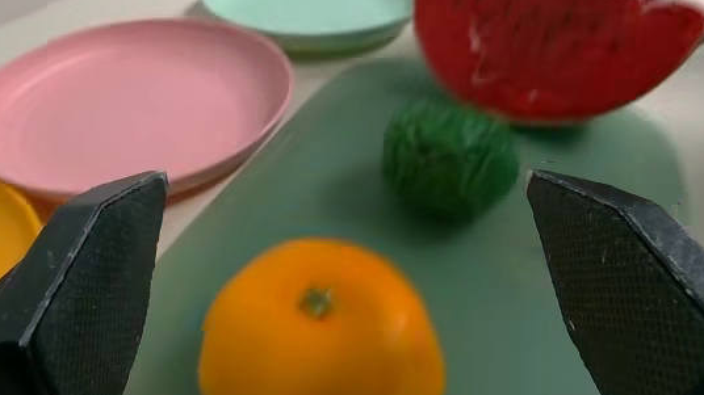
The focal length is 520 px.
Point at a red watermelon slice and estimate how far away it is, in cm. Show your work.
Position in the image: (533, 53)
Edges: (415, 29), (673, 71)
Span in the image = √((673 - 415)² + (71 - 29)²) = 261 px
Physical span ≈ 13.7 cm
Depth = focal length · physical span / span in the image = 520 · 13.7 / 261 = 27.3 cm
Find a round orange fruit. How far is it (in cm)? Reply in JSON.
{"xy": [323, 365], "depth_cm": 13.2}
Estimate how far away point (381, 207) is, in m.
0.25
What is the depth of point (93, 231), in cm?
7.0
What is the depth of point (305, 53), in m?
0.39
